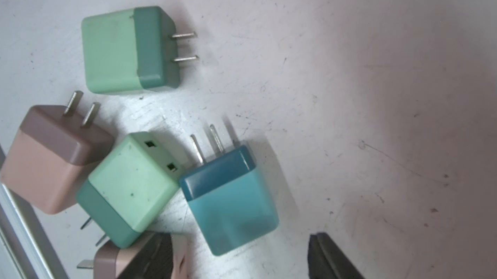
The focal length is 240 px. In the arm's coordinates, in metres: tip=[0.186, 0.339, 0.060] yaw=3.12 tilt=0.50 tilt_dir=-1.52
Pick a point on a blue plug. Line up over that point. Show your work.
Blue plug: at (224, 188)
Spot straight below the gripper: (249, 220)
Error right in the image ≈ -0.013 m
Error up in the image ≈ 0.016 m
Image right, in the arm's axes = (cos(yaw), sin(yaw)) = (cos(3.12), sin(3.12)) = (-1.000, 0.022)
Image up, in the arm's axes = (-sin(yaw), cos(yaw)) = (-0.022, -1.000)
Move = error right * image right + error up * image up = -0.013 * (-1.000, 0.022) + 0.016 * (-0.022, -1.000) = (0.013, -0.016) m
Goal = tip + move = (0.186, 0.339) + (0.013, -0.016) = (0.199, 0.323) m
Distance to move = sqrt(0.013^2 + (-0.016)^2) = 0.021 m
Already lined up (within 0.02 m)? 0.021 >= 0.02, so no
